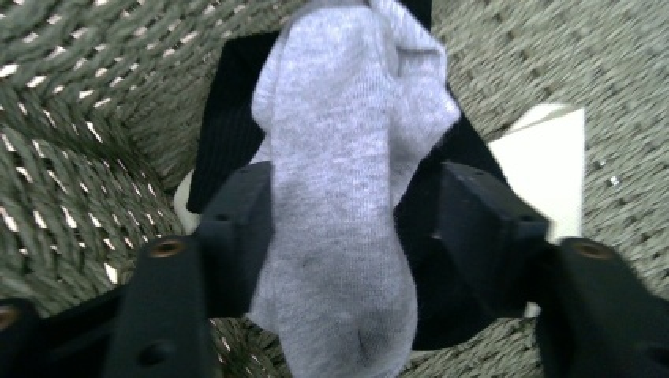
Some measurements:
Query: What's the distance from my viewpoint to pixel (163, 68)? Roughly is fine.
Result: It's roughly 153 millimeters from the lens.
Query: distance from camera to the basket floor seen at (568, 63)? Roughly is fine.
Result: Maybe 160 millimeters.
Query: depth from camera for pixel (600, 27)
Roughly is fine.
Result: Estimated at 159 millimeters.
